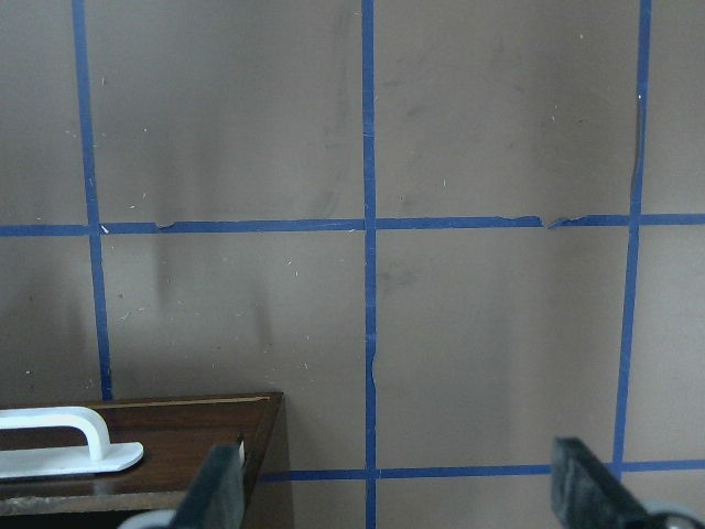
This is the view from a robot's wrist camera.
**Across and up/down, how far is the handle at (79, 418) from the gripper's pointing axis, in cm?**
19.7 centimeters to the left, 6.2 centimeters down.

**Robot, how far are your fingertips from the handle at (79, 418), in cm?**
~26.9 centimeters.

